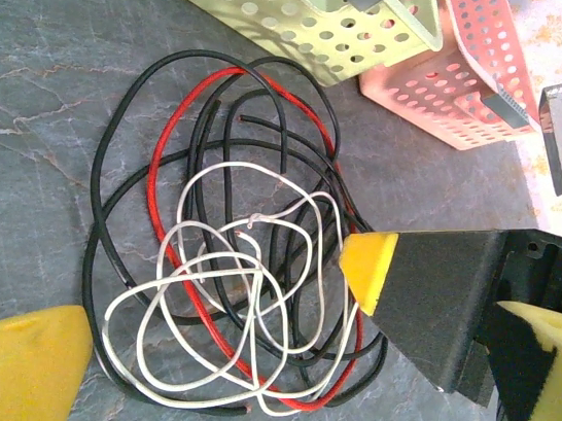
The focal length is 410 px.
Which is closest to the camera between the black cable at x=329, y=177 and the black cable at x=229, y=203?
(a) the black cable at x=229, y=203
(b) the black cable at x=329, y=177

a

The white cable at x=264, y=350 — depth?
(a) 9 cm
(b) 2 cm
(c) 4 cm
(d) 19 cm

d

